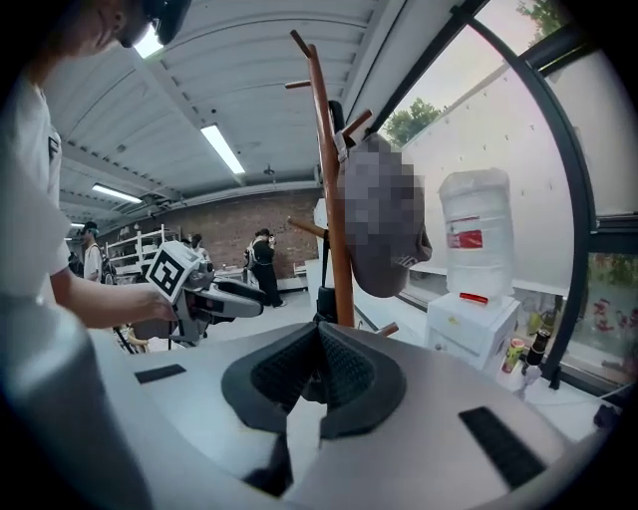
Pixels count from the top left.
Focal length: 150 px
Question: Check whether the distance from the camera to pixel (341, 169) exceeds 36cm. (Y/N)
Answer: N

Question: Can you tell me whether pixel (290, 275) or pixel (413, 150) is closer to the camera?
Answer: Pixel (413, 150)

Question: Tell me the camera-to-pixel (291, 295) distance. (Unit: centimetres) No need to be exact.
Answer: 331cm

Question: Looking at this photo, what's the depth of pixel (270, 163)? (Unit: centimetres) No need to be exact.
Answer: 276cm

